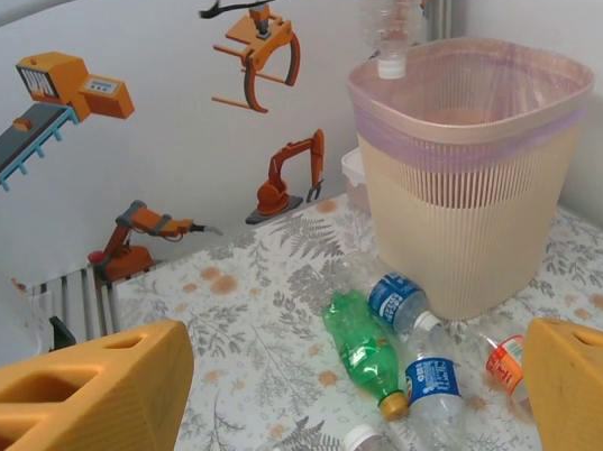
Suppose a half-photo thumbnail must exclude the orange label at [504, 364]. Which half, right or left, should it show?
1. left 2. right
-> 1.
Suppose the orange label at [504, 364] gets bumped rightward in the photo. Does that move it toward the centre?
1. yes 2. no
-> 2.
